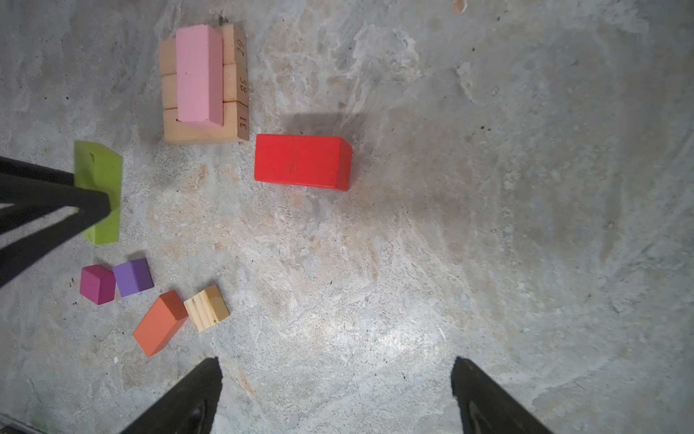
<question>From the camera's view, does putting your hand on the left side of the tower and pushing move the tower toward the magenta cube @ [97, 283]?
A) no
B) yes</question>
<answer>A</answer>
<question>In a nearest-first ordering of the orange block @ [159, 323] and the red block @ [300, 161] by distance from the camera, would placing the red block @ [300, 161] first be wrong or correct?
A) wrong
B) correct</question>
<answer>B</answer>
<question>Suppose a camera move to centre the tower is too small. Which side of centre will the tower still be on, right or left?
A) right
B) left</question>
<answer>B</answer>
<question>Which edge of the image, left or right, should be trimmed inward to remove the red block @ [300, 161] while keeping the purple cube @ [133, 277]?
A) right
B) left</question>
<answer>A</answer>
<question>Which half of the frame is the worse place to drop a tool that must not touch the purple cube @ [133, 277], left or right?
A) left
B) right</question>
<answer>A</answer>
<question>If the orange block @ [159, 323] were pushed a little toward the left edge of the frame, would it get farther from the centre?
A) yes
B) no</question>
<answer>A</answer>
